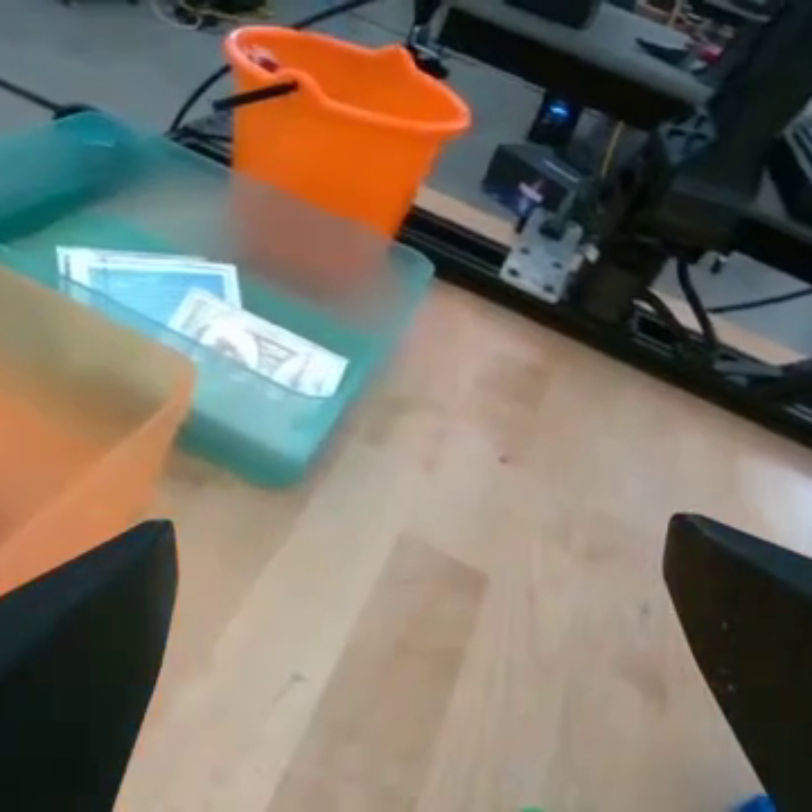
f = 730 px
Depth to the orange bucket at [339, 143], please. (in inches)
Maybe 17.1 in.
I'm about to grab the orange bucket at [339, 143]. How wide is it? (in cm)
My estimate is 13.1 cm.
